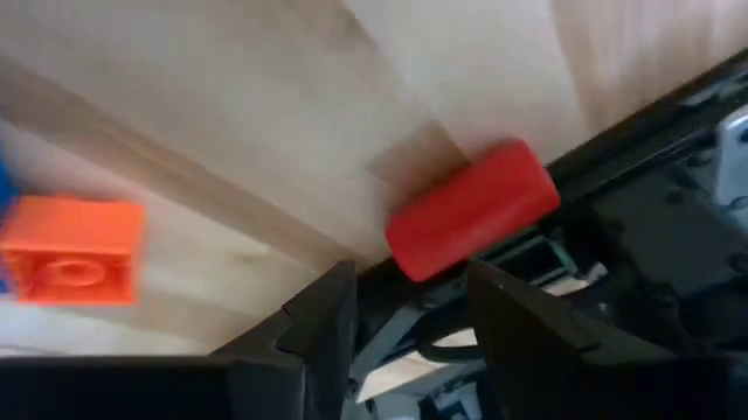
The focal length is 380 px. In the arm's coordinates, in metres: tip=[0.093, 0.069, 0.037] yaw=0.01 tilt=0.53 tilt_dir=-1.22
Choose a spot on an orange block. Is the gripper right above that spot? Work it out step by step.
Orange block: at (70, 251)
Spot straight below the gripper: (382, 164)
Offset right in the picture: about -0.097 m
Offset up in the picture: about 0.006 m (as if seen from straight overhead; perspective puts the point's pixel below the landing spot)
Picture right, in the arm's axes = (cos(yaw), sin(yaw)) = (cos(0.01), sin(0.01)) = (1.000, 0.010)
Picture up, in the arm's axes = (-sin(yaw), cos(yaw)) = (-0.010, 1.000)
Move = offset right * picture right + offset up * picture up = -0.097 * (1.000, 0.010) + 0.006 * (-0.010, 1.000) = (-0.097, 0.005) m
New position = tip + move = (0.093, 0.069) + (-0.097, 0.005) = (-0.004, 0.074) m
Length of the move = sqrt((-0.097)^2 + 0.005^2) = 0.097 m
Lined up (within 0.02 m)? 0.097 >= 0.02, so no
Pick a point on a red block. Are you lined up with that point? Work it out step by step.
Red block: at (468, 210)
Spot straight below the gripper: (382, 164)
Offset right in the picture: about 0.027 m
Offset up in the picture: about -0.009 m
Picture right, in the arm's axes = (cos(yaw), sin(yaw)) = (cos(0.01), sin(0.01)) = (1.000, 0.010)
Picture up, in the arm's axes = (-sin(yaw), cos(yaw)) = (-0.010, 1.000)
Move = offset right * picture right + offset up * picture up = 0.027 * (1.000, 0.010) + (-0.009) * (-0.010, 1.000) = (0.027, -0.009) m
New position = tip + move = (0.093, 0.069) + (0.027, -0.009) = (0.120, 0.060) m
Length of the move = sqrt(0.027^2 + (-0.009)^2) = 0.028 m
Lined up (within 0.02 m)? 0.028 >= 0.02, so no
